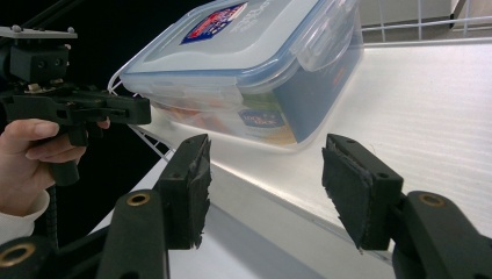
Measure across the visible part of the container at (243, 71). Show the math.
True size: about 19.6 cm
Edges: (121, 73), (349, 73)
Apparent size = 349 - 121 = 228 px
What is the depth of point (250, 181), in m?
0.17
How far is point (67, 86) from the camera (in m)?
0.26
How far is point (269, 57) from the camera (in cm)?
12.7
